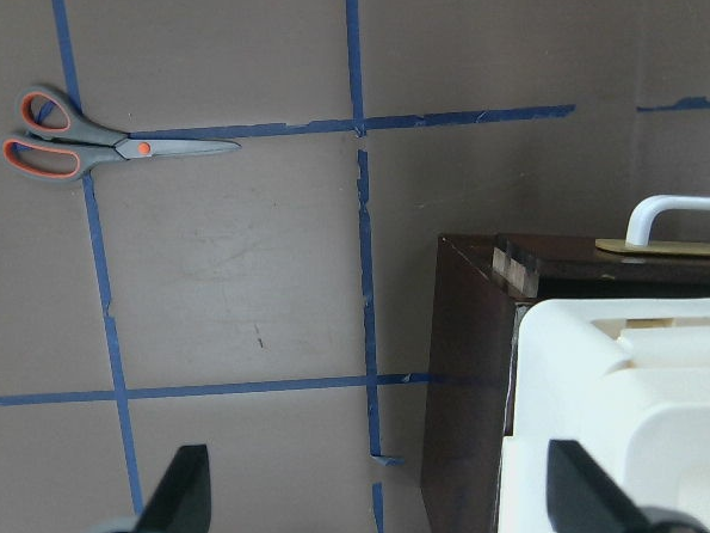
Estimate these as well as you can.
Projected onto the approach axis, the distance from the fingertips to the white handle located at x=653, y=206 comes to 18 cm.
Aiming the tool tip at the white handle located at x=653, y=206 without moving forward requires 18 cm to the right and 7 cm up.
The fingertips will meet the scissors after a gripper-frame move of 23 cm to the left, 12 cm up and 33 cm forward.
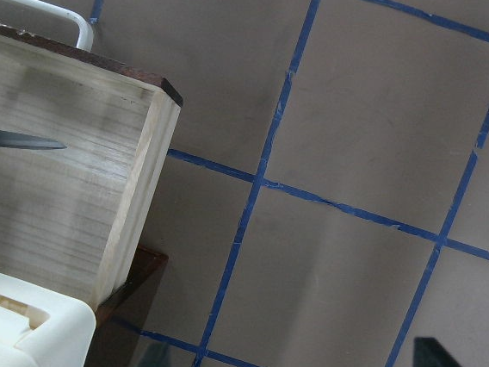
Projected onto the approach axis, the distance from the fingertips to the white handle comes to 20 cm.
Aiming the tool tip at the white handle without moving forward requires 16 cm to the left and 18 cm up.
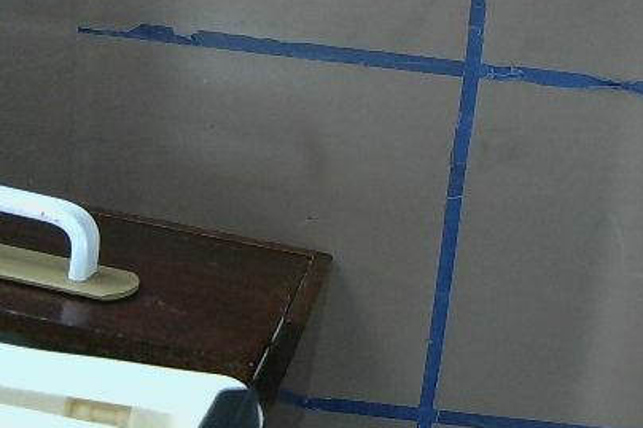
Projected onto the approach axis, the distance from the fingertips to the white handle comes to 15 cm.
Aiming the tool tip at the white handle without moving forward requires 18 cm to the left and 2 cm up.
